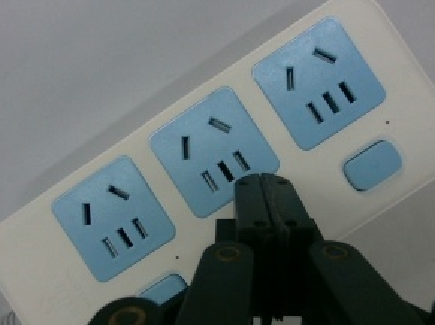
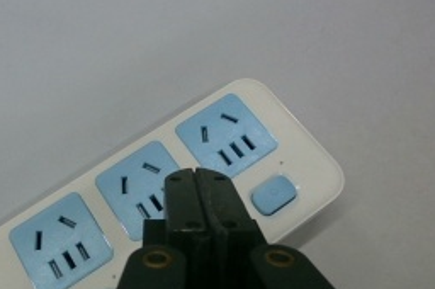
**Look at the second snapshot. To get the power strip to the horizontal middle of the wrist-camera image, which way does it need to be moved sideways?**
right

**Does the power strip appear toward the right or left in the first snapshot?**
right

